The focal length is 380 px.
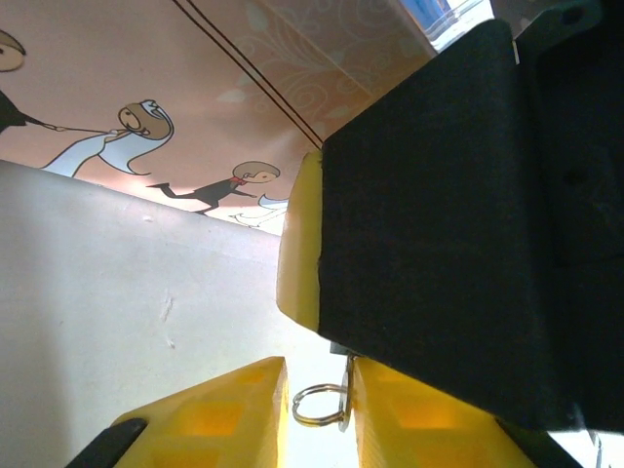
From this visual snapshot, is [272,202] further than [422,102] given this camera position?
Yes

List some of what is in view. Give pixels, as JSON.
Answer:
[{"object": "key", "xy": [347, 382]}]

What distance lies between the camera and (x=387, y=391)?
0.236ft

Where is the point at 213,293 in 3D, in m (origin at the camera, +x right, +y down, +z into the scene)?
(-0.031, 0.019, 0.119)

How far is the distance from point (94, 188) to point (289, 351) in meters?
0.081

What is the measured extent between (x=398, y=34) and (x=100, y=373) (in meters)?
0.093

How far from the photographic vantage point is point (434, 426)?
7.0 centimetres

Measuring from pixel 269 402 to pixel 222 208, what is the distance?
6.9 centimetres

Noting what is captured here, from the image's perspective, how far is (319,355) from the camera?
147mm

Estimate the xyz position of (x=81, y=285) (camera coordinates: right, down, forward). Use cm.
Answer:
(-5.5, 1.2, 9.0)

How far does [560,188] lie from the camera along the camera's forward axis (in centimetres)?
5.1

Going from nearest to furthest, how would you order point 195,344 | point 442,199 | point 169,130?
point 442,199 < point 169,130 < point 195,344

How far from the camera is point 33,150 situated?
82 mm

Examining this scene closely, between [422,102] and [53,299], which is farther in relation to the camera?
[53,299]

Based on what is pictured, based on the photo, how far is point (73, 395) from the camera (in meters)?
0.080

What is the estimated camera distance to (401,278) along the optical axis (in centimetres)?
5.9

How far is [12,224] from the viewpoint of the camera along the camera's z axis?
0.083 meters
